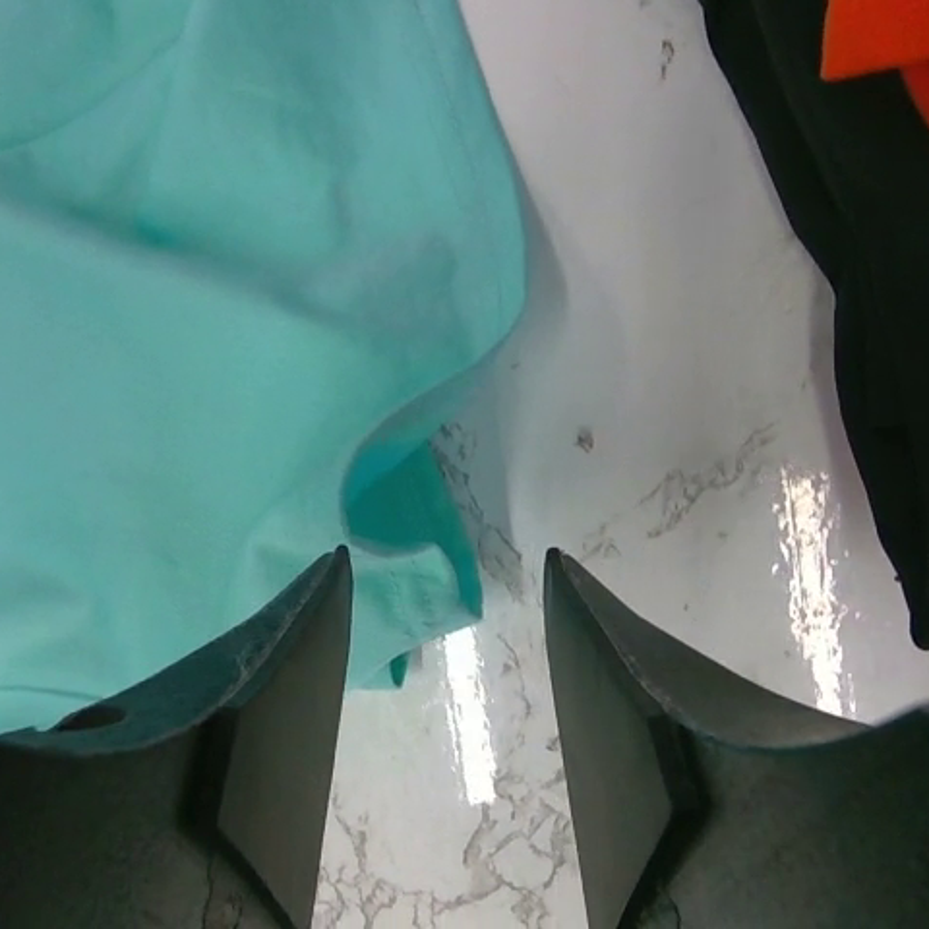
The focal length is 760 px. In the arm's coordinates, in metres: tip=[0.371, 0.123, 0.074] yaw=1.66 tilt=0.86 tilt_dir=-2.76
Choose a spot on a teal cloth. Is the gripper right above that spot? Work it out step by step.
Teal cloth: pixel (180, 256)
Going straight down, the gripper lands at: (519, 530)
Offset right in the picture ≈ -0.096 m
Offset up in the picture ≈ 0.078 m
Picture right, in the arm's axes = (cos(yaw), sin(yaw)) = (cos(1.66), sin(1.66)) = (-0.089, 0.996)
Picture up, in the arm's axes = (-sin(yaw), cos(yaw)) = (-0.996, -0.089)
Move = offset right × picture right + offset up × picture up = -0.096 × (-0.089, 0.996) + 0.078 × (-0.996, -0.089) = (-0.069, -0.103) m
Target = tip + move = (0.371, 0.123) + (-0.069, -0.103) = (0.302, 0.020) m
Distance to move = √((-0.069)² + (-0.103)²) = 0.124 m
Lined up (within 0.02 m)? 0.124 ≥ 0.02, so no
